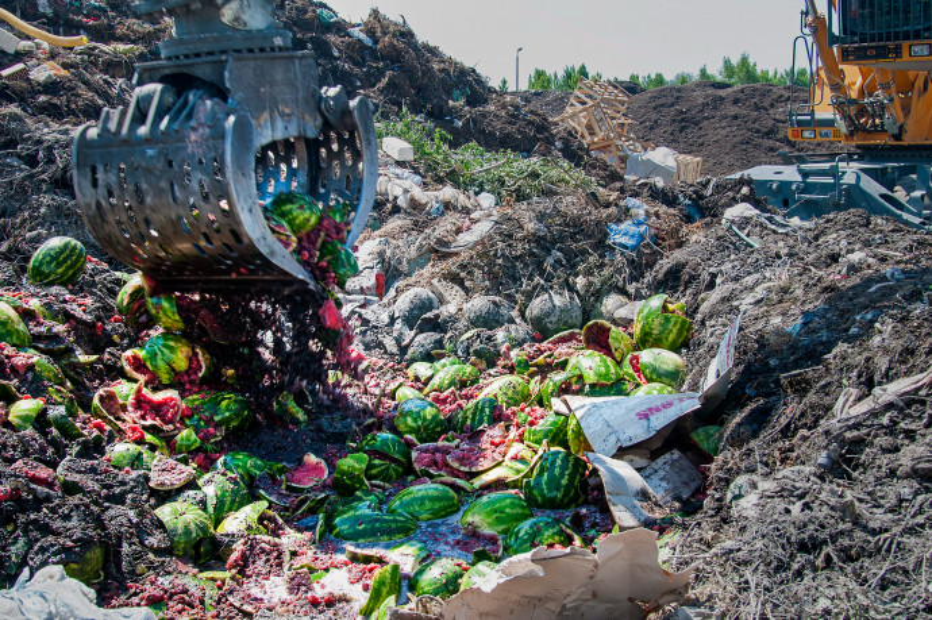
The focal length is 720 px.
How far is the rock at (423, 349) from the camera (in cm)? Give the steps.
Edges: (408, 347), (443, 347)
Physical span ≈ 31.5 cm
Span in pixels = 443 − 408 = 35 px
Depth = focal length × physical span ÷ span in pixels = 720 × 31.5 ÷ 35 = 648.0 cm
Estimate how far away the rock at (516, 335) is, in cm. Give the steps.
Edges: (495, 339), (532, 331)
Physical span ≈ 32.7 cm
Span in pixels = √((532 − 495)² + (339 − 331)²) = 38 px
Depth = focal length × physical span ÷ span in pixels = 720 × 32.7 ÷ 38 = 619.6 cm
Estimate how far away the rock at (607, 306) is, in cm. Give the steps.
Edges: (617, 292), (591, 319)
Physical span ≈ 34.8 cm
Span in pixels = √((617 − 591)² + (319 − 292)²) = 37 px
Depth = focal length × physical span ÷ span in pixels = 720 × 34.8 ÷ 37 = 677.2 cm
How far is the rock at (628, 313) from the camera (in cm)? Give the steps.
Edges: (635, 300), (622, 326)
Physical span ≈ 25.3 cm
Span in pixels = √((635 − 622)² + (326 − 300)²) = 29 px
Depth = focal length × physical span ÷ span in pixels = 720 × 25.3 ÷ 29 = 628.1 cm
